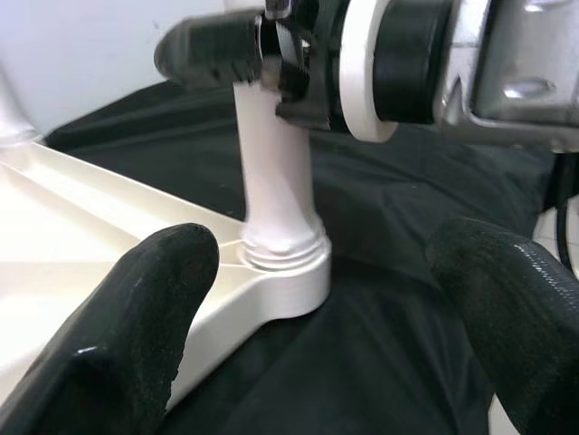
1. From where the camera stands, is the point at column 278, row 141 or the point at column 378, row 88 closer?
point at column 378, row 88
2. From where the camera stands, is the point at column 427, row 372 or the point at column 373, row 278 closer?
point at column 427, row 372
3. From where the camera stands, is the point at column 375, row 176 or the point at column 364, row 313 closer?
point at column 364, row 313
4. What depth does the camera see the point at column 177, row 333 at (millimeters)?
78
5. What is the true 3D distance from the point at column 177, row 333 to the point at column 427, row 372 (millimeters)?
165
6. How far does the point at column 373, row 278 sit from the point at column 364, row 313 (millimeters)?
30
